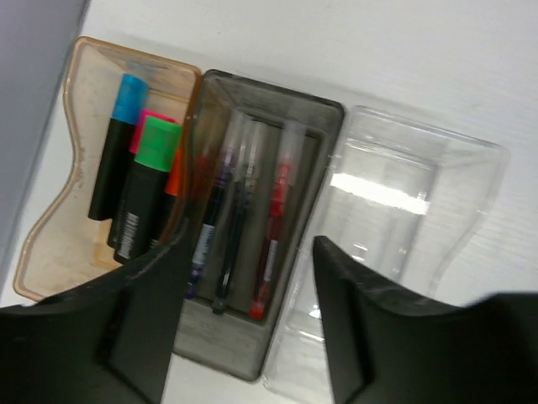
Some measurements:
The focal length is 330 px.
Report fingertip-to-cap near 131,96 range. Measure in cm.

15 centimeters, roughly.

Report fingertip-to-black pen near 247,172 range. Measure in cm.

10 centimeters, roughly.

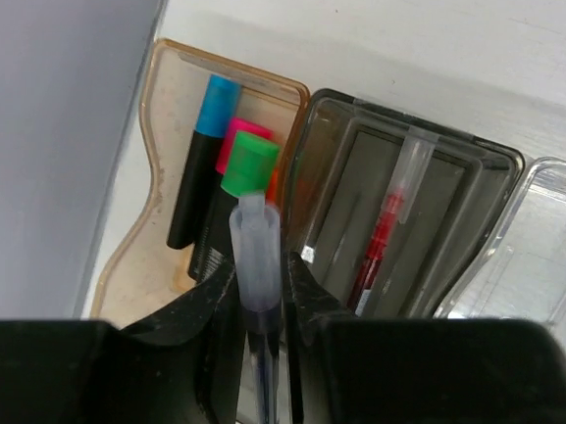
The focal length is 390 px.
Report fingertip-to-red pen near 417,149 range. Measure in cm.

10 centimeters, roughly.

